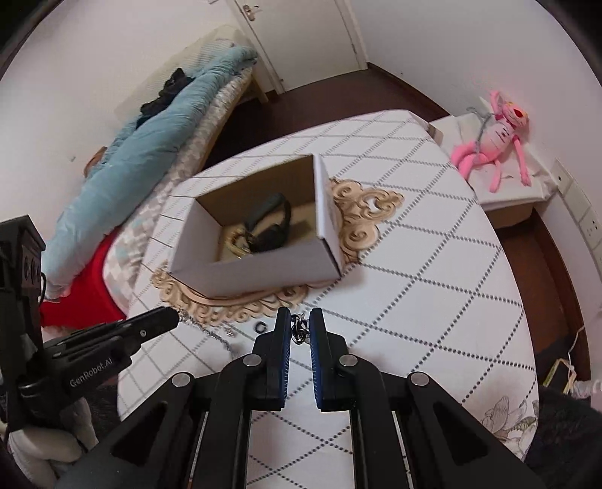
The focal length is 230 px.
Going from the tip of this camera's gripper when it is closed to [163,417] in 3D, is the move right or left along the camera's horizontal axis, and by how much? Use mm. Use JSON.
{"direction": "left", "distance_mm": 41}

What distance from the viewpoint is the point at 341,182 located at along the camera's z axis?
29.8 cm

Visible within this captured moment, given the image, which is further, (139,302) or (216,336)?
(139,302)

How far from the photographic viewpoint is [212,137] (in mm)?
787

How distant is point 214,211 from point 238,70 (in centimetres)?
151.5

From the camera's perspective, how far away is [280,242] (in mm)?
273

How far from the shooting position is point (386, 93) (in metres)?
1.261

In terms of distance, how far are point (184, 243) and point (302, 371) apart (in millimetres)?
197

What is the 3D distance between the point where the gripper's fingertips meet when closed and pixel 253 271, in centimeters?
10.1

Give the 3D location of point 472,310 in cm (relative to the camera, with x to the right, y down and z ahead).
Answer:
(15.6, 5.0, 16.3)

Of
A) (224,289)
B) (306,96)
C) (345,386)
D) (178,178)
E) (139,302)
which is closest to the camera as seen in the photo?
(345,386)

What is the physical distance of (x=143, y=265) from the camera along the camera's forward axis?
1.268ft

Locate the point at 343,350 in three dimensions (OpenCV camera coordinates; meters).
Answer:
(0.017, 0.036, 0.082)

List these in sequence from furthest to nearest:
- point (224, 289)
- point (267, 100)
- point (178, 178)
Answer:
point (267, 100)
point (178, 178)
point (224, 289)

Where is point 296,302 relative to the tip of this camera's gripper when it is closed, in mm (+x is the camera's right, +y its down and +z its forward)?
(-4, 11, 105)

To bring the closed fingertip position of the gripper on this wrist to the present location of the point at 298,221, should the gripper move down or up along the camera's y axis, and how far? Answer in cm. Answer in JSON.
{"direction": "up", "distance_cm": 7.8}

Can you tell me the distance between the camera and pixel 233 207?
0.994 ft

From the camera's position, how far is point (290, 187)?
27.7 cm

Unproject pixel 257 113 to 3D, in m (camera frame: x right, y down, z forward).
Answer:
(-0.368, -1.250, 1.743)

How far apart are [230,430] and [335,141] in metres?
0.396

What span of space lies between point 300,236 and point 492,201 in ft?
1.748

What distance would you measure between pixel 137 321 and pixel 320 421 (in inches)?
6.68

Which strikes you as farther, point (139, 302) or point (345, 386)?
point (139, 302)

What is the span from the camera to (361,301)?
210 millimetres

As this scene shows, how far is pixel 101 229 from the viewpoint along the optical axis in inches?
15.66

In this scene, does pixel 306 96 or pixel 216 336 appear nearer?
pixel 216 336

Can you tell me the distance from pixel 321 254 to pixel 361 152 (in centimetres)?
21.1
